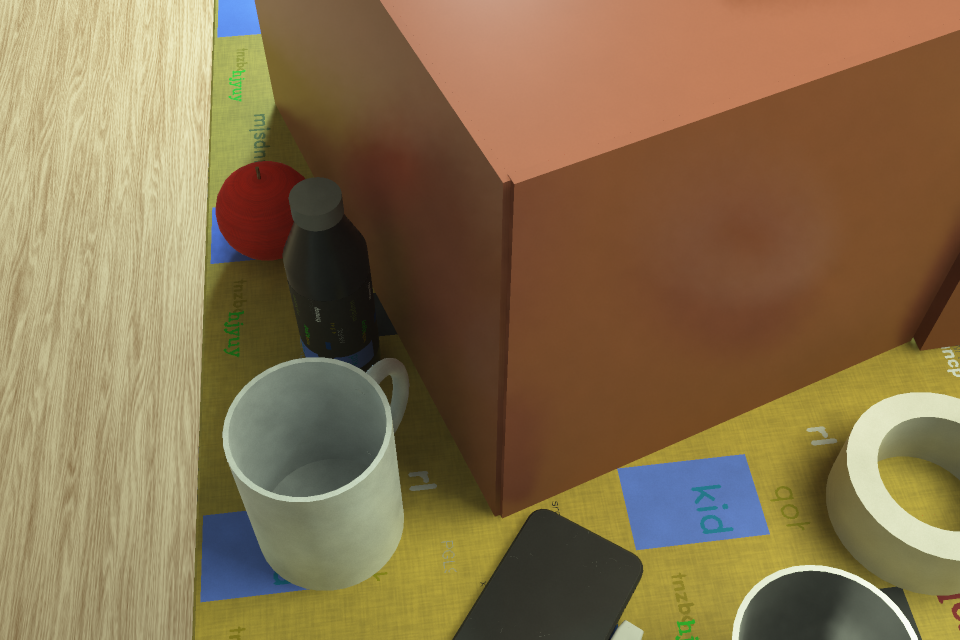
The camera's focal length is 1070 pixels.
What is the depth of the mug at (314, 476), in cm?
64.1
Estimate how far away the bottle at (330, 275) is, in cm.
63.9
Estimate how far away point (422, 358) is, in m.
0.70
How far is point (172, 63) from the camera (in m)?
1.96
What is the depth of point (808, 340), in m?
0.67
